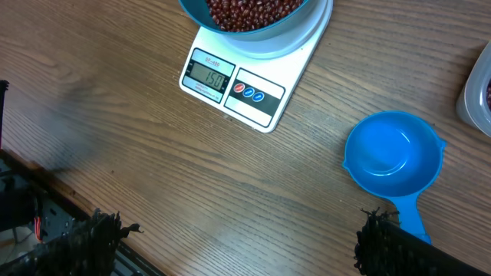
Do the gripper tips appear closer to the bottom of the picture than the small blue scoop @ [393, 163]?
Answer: yes
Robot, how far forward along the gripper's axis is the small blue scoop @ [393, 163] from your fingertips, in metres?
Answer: 0.176
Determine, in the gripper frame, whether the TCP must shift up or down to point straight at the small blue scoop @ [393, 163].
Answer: down
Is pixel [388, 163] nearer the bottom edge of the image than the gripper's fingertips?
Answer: no
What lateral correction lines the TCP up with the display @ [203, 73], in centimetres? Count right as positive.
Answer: -5.7
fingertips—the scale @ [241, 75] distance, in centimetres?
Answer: 25.7
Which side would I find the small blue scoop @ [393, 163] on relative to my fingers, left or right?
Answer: right
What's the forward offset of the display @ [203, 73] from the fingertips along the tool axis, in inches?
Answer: 10.9
